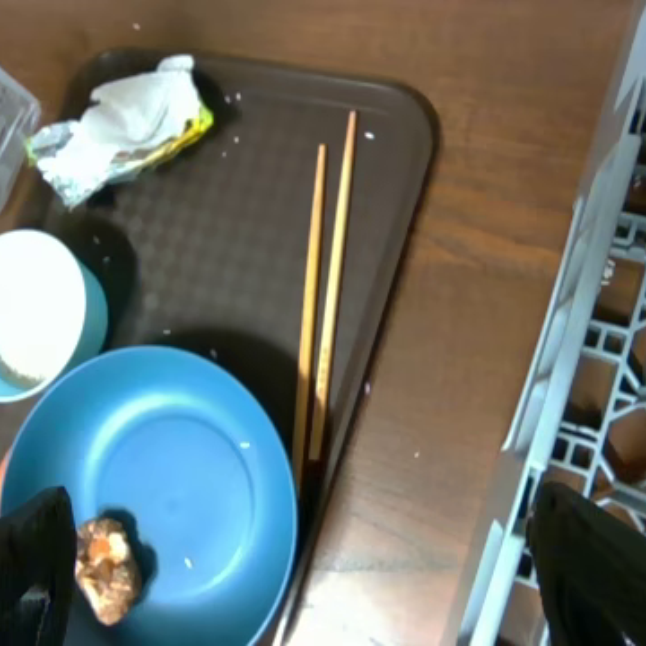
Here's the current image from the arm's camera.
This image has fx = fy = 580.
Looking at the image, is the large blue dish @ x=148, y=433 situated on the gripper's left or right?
left
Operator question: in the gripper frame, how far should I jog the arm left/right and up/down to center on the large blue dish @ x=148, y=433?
left: 0.113 meters, then down: 0.167 meters
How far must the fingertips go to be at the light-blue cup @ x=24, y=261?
0.401 meters
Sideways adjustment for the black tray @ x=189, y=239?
left: 0.089 meters
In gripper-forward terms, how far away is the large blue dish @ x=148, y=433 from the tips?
0.261 meters
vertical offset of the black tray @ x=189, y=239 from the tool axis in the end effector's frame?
down: 0.052 meters
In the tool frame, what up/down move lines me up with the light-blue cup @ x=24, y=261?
down: 0.067 meters
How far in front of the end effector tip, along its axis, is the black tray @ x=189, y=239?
0.339 meters
